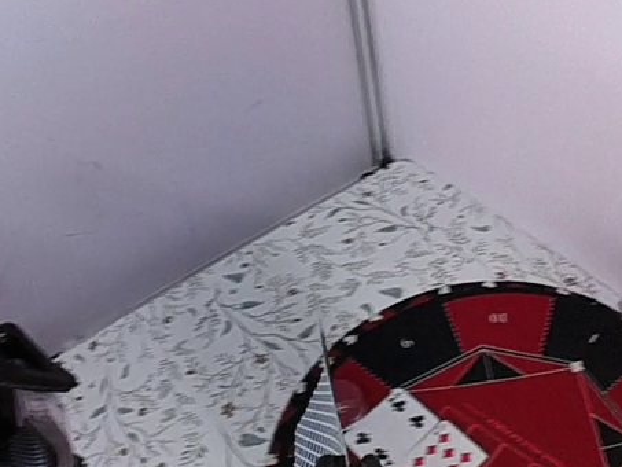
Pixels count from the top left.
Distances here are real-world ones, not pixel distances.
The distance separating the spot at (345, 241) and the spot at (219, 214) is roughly 20.8 centimetres.
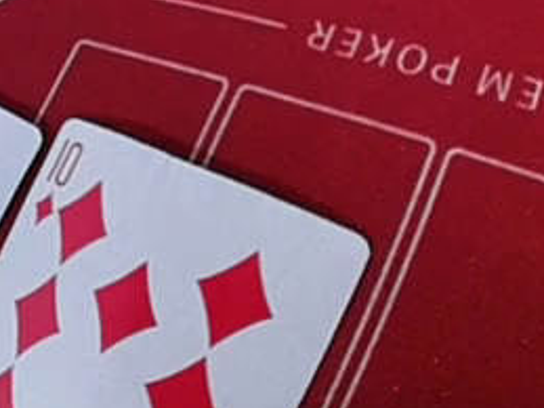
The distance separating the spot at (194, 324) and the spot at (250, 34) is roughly 5.1 centimetres.
